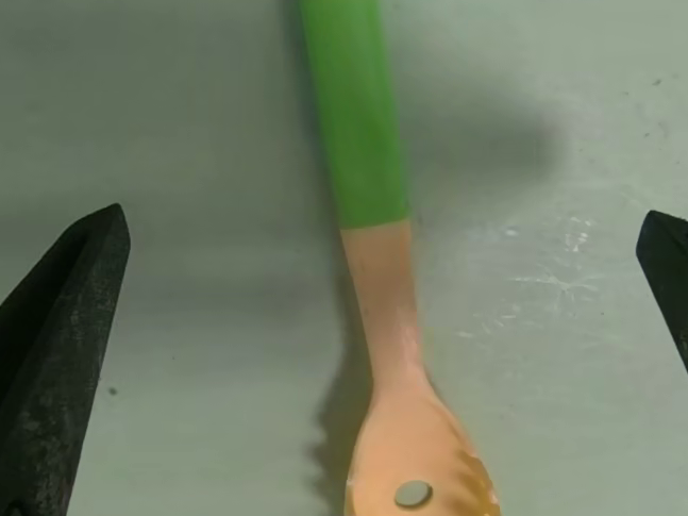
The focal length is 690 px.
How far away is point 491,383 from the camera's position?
0.549ft

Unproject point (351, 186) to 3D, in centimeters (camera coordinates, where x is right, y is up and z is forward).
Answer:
(0.1, 1.4, 13.4)

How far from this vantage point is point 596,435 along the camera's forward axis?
17.7cm

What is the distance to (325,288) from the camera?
6.05 inches

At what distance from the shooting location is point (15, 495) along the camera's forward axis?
7.5 cm

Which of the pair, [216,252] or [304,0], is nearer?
[304,0]

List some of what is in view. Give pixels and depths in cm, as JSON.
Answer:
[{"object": "green handle", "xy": [349, 80], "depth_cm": 12.8}]

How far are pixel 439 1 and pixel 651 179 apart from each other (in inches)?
2.49

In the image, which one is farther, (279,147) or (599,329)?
(599,329)

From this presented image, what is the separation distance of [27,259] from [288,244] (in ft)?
0.181

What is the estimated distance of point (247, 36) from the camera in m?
0.135

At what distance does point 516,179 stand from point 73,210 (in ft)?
0.311

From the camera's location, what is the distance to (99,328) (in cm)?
10.6

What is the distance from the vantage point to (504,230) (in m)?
0.155

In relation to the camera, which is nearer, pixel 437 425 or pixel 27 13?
pixel 27 13

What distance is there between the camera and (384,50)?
5.05 inches

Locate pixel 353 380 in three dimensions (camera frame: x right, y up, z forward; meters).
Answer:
(0.002, -0.029, 0.162)

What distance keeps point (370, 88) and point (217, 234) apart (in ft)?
0.149
